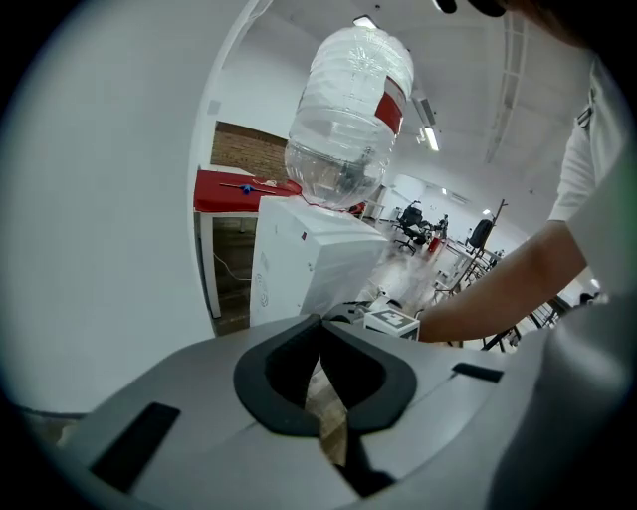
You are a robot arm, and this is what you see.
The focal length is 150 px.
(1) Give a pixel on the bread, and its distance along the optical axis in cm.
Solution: I can't see the bread here.
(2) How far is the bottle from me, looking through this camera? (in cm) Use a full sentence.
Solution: Measured from the camera, the bottle is 20.7 cm away.
